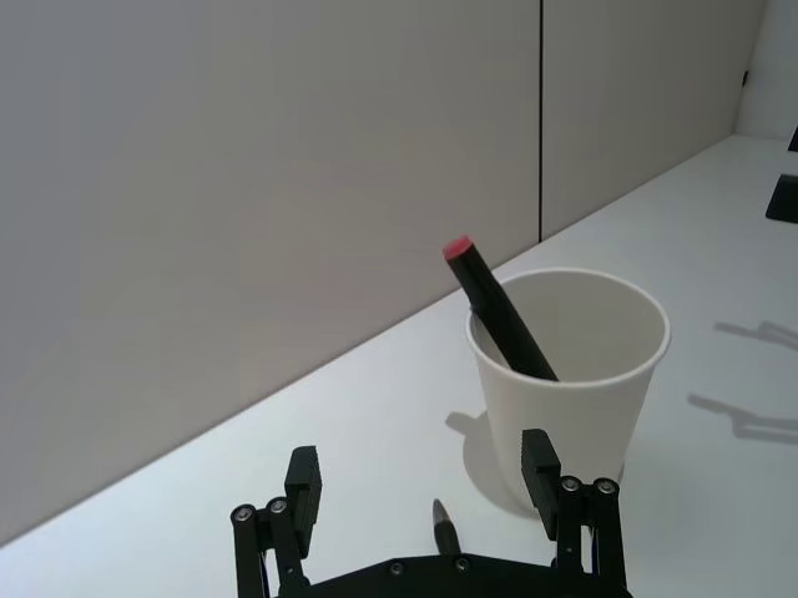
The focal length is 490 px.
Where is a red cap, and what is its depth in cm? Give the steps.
Location: (455, 248)
Endpoints: (444, 256), (469, 239)
Span in the image = √((469 - 444)² + (256 - 239)²) = 30 px
Real span ≈ 1.4 cm
Distance from the camera = focal length · real span / span in the image = 490 · 1.4 / 30 = 22.9 cm
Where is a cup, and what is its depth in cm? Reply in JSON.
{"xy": [600, 329], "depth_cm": 25.9}
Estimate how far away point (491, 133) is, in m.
0.412
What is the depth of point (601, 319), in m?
0.256
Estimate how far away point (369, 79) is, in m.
0.325
